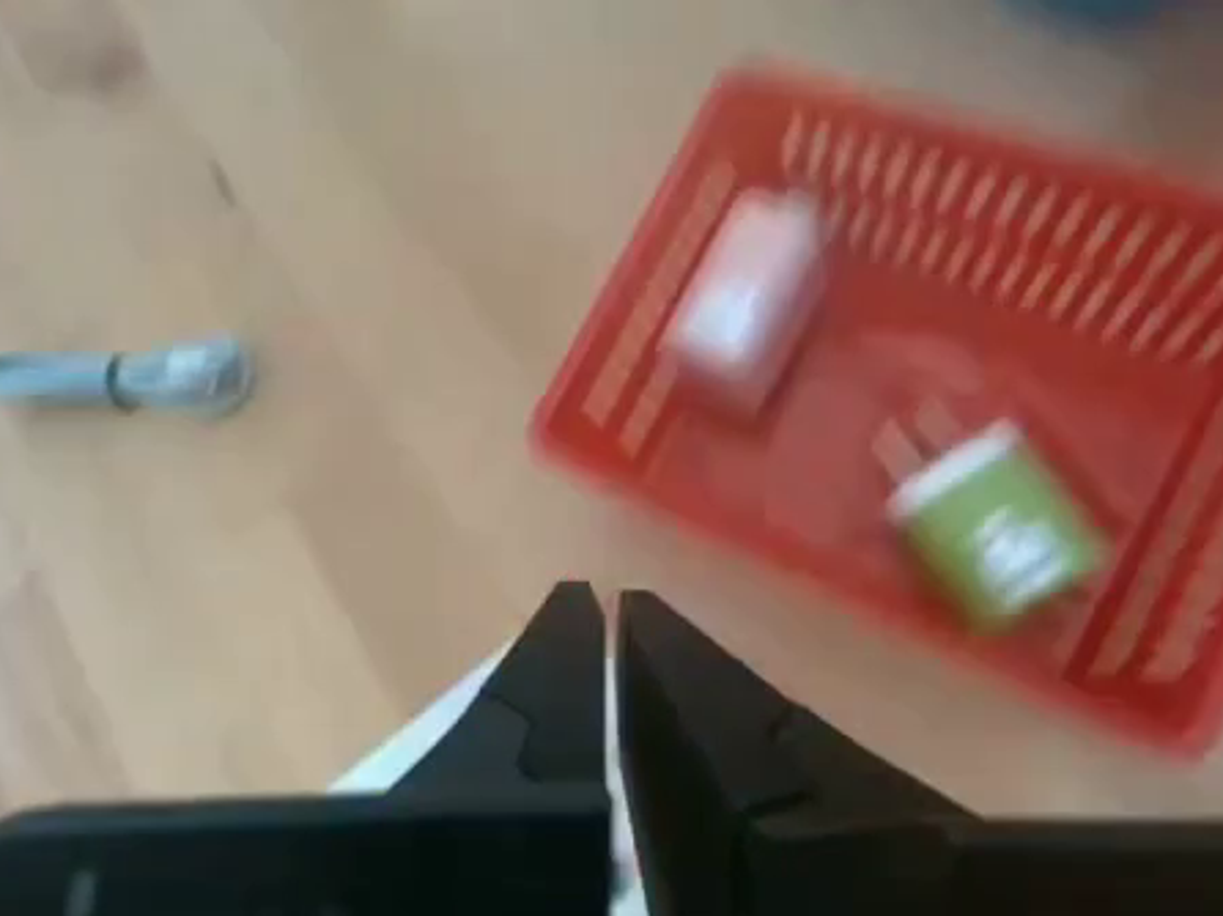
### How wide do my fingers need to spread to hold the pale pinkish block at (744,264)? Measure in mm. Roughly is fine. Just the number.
33

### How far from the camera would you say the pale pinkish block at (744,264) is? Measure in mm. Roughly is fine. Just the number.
227

